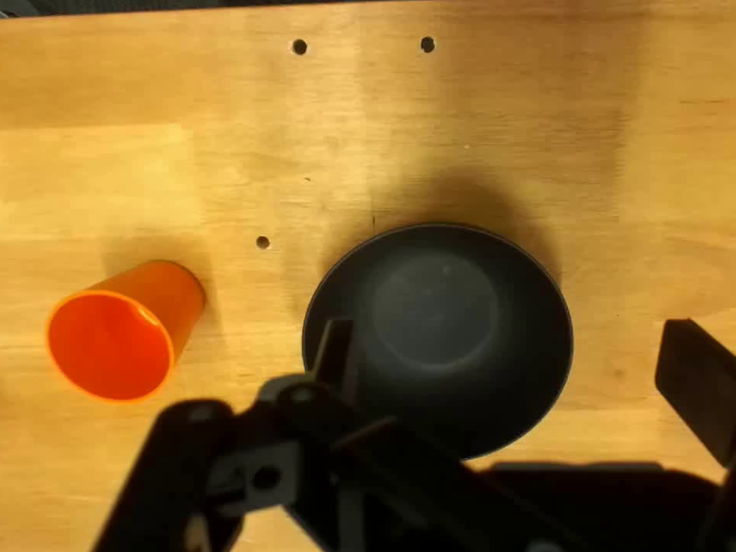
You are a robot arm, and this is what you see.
1. Range to the orange cup seen at [133, 330]? No need to be exact.
Roughly 42 centimeters from the viewpoint.
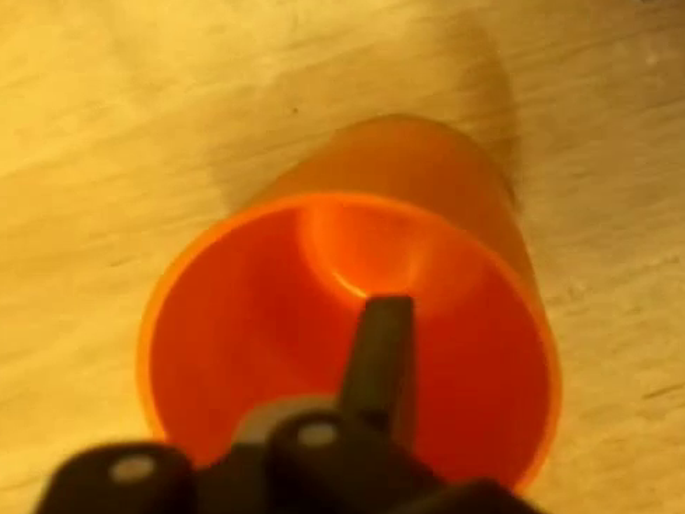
2. Range to pixel [638, 30]? No need to be exact.
Roughly 24 centimeters from the viewpoint.
